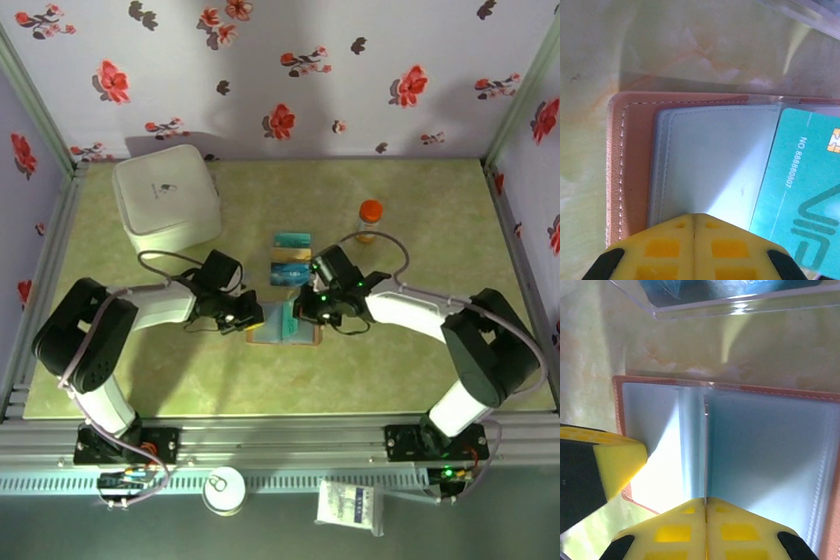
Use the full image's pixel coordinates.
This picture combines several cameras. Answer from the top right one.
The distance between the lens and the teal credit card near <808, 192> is 11.2 cm.
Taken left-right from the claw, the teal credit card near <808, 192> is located 5.6 cm right.
